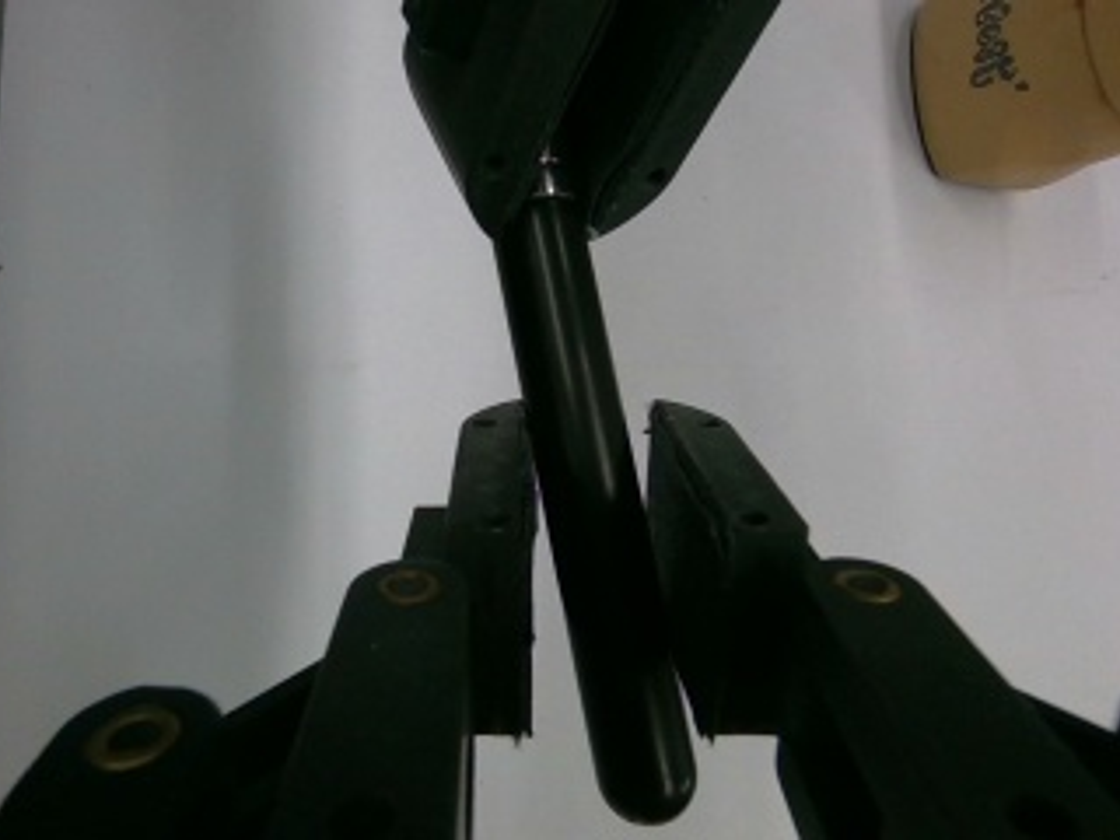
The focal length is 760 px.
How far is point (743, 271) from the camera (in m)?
0.237
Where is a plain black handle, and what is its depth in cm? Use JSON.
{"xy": [561, 316], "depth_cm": 9.1}
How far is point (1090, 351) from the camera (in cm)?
32.0
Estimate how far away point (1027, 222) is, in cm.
30.8
